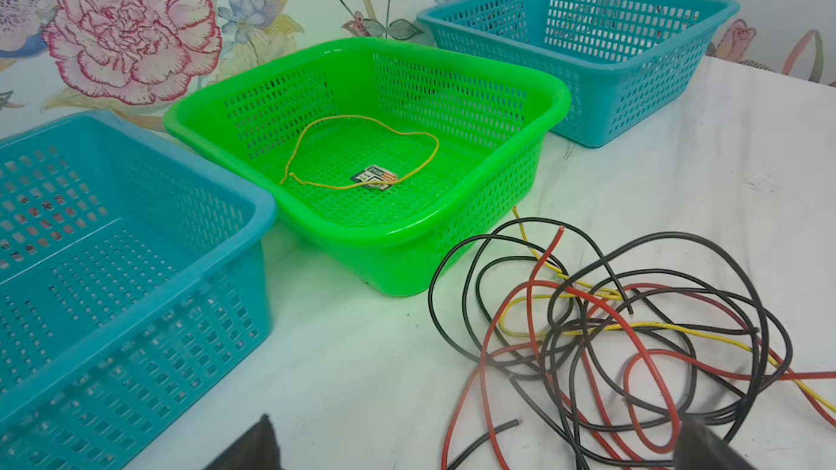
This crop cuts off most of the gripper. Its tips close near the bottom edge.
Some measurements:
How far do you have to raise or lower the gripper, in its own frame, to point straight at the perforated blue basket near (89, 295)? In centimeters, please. down 13.4 cm
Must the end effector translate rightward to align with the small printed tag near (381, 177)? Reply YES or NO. NO
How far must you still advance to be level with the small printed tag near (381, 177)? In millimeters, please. about 355 mm
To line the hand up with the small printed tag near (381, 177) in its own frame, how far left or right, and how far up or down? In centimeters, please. left 10.7 cm, down 8.0 cm
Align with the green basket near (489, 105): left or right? right
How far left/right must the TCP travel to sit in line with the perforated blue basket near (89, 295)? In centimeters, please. left 34.6 cm
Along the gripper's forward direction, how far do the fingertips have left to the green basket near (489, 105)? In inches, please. about 14.9 in
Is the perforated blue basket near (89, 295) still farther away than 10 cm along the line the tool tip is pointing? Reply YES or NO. YES
